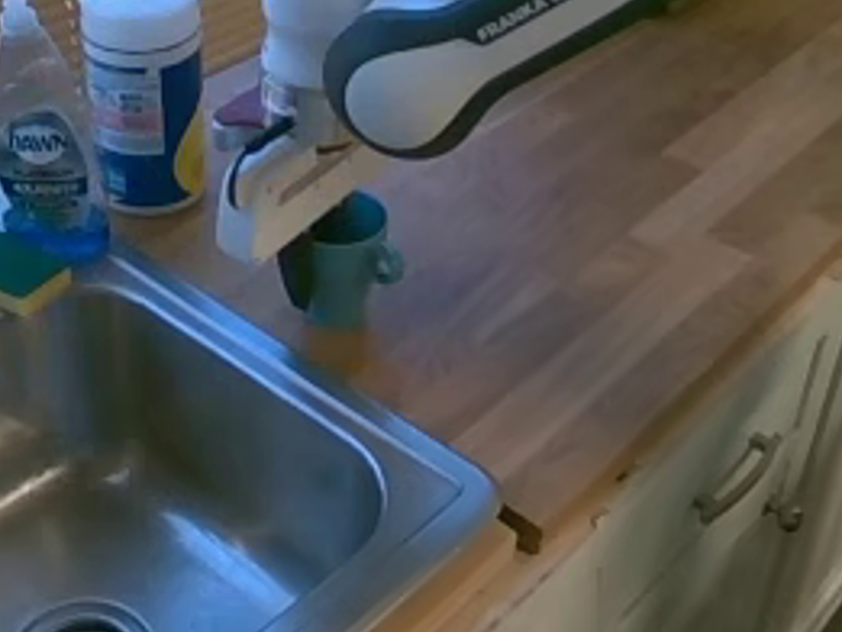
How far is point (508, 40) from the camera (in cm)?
74.7
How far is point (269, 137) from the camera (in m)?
0.91
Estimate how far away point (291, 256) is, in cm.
100.0
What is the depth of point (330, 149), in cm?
94.1
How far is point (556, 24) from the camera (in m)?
0.74
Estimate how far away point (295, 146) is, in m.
0.93
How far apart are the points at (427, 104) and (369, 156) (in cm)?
24.0
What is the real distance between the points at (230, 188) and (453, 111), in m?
0.19
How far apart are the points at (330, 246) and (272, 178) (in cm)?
14.9
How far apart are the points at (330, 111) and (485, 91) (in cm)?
16.6
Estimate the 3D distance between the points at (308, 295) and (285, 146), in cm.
15.8
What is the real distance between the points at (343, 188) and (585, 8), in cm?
31.1
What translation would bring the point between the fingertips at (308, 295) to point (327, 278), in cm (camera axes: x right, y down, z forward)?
1.6, -1.4, -0.4
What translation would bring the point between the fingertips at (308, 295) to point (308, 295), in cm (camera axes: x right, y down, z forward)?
-0.1, -0.3, -2.7
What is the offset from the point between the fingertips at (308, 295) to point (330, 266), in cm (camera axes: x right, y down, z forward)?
1.8, -2.5, -1.3
